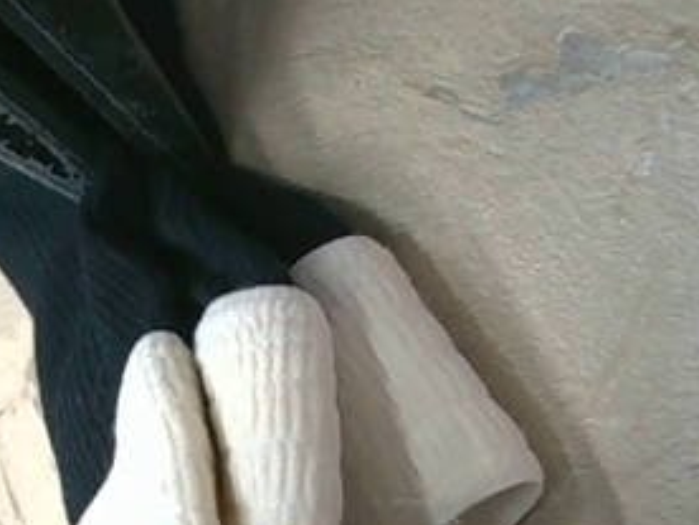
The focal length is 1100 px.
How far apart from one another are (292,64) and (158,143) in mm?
21

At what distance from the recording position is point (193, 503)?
116 millimetres

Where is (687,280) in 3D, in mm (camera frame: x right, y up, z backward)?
(32, -2, -110)

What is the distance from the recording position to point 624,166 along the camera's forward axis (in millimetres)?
114

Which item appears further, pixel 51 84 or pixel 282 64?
pixel 282 64

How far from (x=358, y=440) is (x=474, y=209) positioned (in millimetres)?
29

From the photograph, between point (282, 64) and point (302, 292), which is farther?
point (282, 64)

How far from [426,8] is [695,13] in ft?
0.109

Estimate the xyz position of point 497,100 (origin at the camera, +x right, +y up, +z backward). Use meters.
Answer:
(0.016, 0.017, -0.125)

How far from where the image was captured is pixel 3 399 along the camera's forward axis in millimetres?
225

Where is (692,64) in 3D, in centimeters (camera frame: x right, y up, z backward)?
(3.1, 1.8, -10.8)

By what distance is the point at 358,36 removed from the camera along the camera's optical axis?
139 millimetres

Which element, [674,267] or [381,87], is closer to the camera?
[674,267]

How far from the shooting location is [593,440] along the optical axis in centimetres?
11.9

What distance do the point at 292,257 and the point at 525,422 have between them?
0.118 ft

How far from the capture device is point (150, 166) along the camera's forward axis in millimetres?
145

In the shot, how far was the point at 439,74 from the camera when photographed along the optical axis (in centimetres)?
13.0

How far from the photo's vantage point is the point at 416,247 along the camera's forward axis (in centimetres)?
13.5

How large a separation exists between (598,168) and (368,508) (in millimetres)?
43

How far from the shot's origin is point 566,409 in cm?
12.1

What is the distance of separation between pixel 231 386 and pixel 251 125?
48 mm
